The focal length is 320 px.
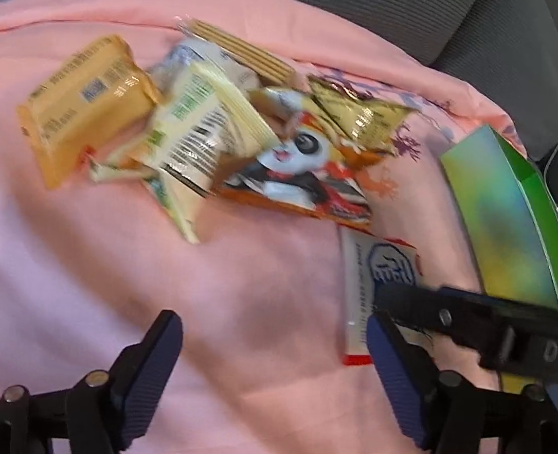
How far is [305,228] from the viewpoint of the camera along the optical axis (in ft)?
0.65

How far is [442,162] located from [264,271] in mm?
244

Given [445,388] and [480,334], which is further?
[480,334]

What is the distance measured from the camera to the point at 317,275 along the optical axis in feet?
0.60

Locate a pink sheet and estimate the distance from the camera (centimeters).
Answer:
[20, 268], 11.4 centimeters

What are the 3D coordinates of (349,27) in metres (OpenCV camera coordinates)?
(0.083, -0.235, 0.313)

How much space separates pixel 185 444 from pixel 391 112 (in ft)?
0.77

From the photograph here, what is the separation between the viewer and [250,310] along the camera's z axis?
0.518ft

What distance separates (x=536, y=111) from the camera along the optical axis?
53.6cm

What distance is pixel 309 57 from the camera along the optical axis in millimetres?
295

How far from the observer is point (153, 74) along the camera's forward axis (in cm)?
17.2

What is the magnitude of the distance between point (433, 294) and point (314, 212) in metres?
0.07

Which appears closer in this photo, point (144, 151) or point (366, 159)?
point (144, 151)

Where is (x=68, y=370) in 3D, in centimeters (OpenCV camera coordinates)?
(-9.3, 6.3, 10.6)

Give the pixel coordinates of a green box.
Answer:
(505, 217)

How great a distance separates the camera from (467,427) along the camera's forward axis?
51mm

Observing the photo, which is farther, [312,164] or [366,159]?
[366,159]

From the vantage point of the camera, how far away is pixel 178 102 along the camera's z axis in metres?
0.15

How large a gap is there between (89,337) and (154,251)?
0.06 m

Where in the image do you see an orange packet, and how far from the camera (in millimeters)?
(83, 108), 140 millimeters
